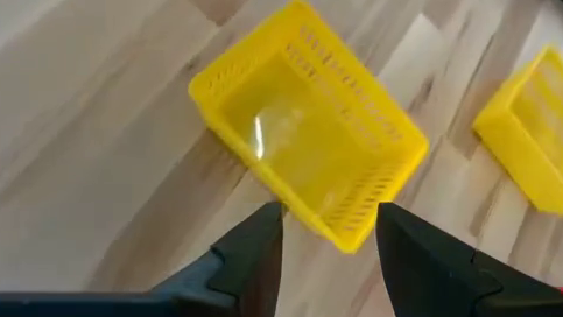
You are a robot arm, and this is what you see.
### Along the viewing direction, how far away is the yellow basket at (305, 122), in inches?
Estimated at 12.7 in.

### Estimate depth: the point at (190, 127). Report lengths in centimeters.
28.8 cm from the camera.

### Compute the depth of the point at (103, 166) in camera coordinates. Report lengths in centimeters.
That's 26.3 cm.

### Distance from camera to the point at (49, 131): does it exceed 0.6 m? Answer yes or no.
No

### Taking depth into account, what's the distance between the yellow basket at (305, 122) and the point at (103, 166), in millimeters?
Somewhere around 158 mm.

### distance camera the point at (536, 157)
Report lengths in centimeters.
Roughly 34.6 cm.

